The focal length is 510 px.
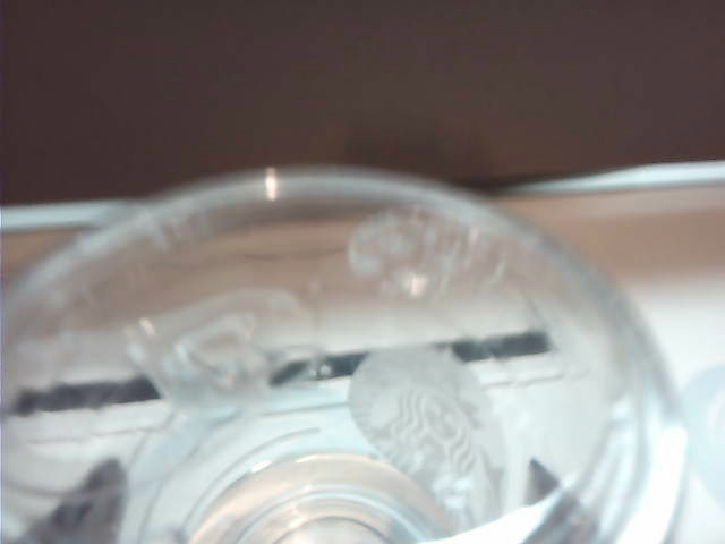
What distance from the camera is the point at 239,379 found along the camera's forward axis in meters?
0.226

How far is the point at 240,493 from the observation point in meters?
0.184

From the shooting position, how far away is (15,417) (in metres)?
0.209

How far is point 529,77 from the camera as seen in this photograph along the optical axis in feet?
0.979

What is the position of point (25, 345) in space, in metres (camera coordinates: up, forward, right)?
(-0.033, 0.237, -0.159)

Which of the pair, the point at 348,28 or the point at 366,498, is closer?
the point at 366,498

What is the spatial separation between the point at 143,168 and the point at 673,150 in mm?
340

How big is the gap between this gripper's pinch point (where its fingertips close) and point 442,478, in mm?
108

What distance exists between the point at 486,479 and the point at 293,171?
200 mm

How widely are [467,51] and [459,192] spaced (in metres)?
0.092

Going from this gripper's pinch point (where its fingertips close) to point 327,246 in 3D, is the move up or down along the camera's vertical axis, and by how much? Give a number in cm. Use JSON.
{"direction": "up", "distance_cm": 5.4}

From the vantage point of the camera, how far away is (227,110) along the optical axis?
0.279 m

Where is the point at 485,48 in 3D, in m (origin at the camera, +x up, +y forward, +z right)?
(0.123, 0.283, 0.062)

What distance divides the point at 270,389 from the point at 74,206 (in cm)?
17.7

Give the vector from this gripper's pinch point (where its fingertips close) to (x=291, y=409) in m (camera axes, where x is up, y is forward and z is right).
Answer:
(-0.019, 0.119, -0.024)

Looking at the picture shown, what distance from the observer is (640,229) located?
0.332 m

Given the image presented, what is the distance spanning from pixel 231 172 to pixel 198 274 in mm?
66

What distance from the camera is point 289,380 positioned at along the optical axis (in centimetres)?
22.6

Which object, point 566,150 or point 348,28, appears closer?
point 348,28

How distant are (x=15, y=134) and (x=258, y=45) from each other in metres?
0.135

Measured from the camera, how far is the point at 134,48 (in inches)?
9.91

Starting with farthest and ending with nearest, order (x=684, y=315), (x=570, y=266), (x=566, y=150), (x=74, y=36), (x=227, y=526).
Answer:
(x=566, y=150) → (x=570, y=266) → (x=684, y=315) → (x=74, y=36) → (x=227, y=526)

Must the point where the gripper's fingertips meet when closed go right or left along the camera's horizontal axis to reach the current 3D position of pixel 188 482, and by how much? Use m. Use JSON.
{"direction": "left", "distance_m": 0.057}

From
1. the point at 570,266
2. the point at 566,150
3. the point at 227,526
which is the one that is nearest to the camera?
the point at 227,526

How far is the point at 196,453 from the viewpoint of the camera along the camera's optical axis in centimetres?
19.7

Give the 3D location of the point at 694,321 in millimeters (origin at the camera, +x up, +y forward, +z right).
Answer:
(-24, 262, 164)

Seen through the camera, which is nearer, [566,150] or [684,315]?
[684,315]
